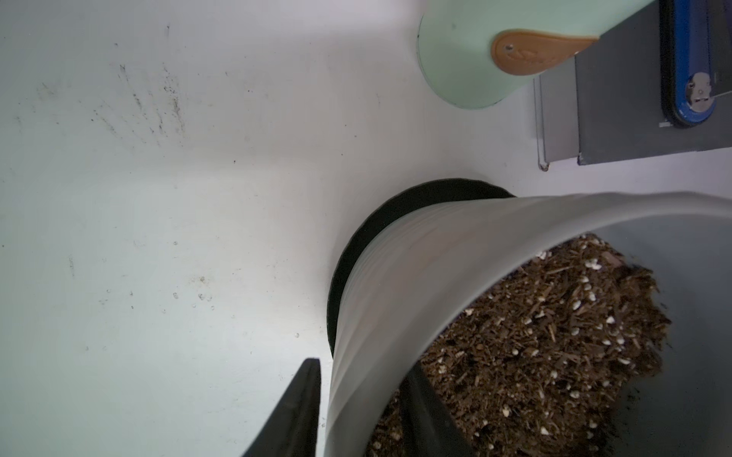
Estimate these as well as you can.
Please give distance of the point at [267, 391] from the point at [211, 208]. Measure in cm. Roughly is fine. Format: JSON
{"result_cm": 17}
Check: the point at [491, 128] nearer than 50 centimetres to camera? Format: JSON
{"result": true}
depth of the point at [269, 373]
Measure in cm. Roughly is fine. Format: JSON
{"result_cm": 24}
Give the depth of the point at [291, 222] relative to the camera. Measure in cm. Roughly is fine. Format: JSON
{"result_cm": 23}
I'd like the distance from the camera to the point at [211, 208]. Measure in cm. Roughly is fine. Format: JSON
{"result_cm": 23}
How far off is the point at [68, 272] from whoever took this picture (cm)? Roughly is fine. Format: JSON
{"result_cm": 22}
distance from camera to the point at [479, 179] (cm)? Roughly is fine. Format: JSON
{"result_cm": 24}
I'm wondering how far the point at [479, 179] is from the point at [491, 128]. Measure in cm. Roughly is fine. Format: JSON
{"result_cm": 5}
